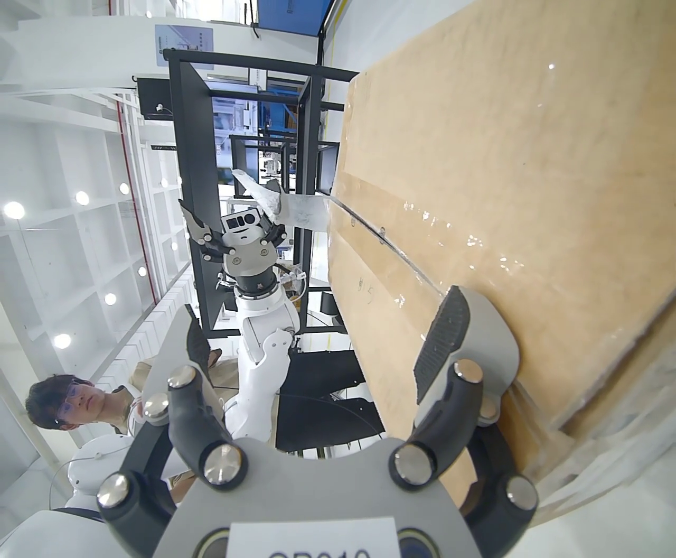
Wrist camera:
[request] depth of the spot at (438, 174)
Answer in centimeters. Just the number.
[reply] 11.6
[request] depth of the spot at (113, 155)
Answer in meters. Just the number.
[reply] 4.314
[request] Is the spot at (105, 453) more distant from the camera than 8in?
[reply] Yes.
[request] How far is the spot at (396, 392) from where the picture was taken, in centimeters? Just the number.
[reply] 16.7
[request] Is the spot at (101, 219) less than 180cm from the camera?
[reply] No.
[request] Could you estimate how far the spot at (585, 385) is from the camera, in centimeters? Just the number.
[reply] 6.0
